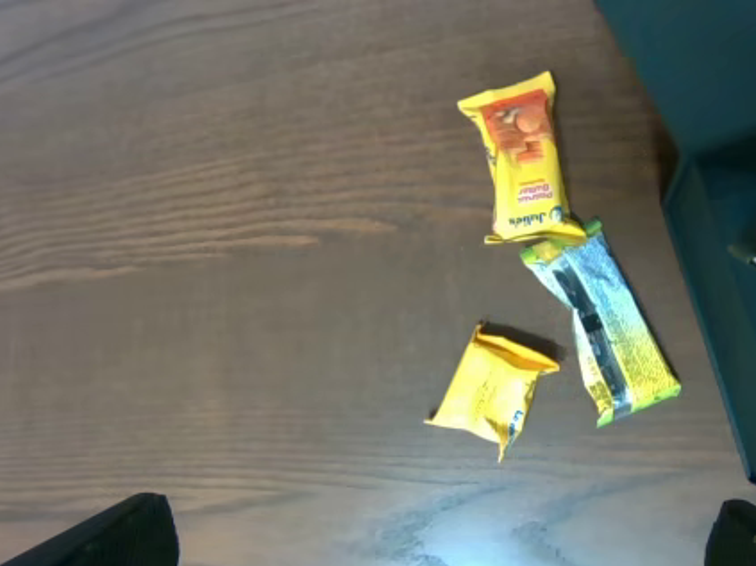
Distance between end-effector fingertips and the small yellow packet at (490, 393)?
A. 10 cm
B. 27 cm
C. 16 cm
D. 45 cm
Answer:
B
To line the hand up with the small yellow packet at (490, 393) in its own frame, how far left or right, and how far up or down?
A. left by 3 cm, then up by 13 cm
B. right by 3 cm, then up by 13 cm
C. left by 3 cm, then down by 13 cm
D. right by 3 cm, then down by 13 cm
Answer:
D
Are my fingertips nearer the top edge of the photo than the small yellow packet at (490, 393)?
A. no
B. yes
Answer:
A
